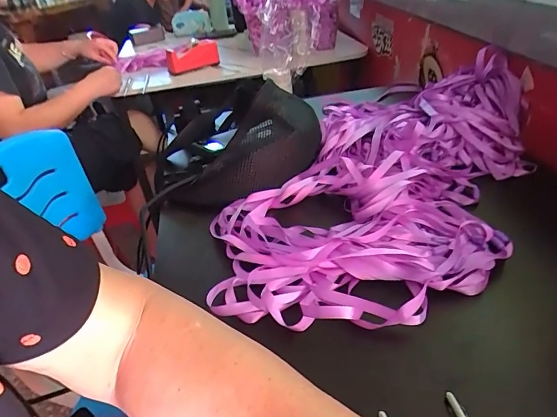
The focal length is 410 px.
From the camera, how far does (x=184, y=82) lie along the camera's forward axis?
1343 mm

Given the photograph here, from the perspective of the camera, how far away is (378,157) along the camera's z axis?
21.85 inches

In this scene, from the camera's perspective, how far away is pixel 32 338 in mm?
234

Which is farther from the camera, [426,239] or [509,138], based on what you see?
[509,138]

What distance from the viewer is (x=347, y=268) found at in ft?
1.29

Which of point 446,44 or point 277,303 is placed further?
point 446,44

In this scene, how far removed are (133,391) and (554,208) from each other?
0.47 m

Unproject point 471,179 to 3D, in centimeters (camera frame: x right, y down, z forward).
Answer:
(25.1, -3.8, 53.3)

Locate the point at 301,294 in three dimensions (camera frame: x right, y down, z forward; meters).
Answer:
(0.021, 0.078, 0.374)

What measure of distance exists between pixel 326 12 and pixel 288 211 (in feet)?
3.70

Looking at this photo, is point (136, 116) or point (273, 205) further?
point (136, 116)

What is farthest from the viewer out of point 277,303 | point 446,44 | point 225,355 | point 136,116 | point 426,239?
point 136,116

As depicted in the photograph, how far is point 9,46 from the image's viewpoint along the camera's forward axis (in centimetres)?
119.9

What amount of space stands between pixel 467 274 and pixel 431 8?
2.550ft

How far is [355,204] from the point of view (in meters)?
0.51

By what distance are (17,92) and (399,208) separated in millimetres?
1028

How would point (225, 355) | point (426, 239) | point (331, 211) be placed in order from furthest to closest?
1. point (331, 211)
2. point (426, 239)
3. point (225, 355)

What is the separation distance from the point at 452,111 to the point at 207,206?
0.38 metres

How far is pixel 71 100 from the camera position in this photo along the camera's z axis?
4.066 ft

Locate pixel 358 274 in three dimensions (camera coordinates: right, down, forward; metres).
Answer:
(0.076, 0.063, 0.390)

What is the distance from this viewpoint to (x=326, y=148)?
0.60 metres

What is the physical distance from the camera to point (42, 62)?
144.7 centimetres

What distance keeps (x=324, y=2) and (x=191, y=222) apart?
1.14 metres
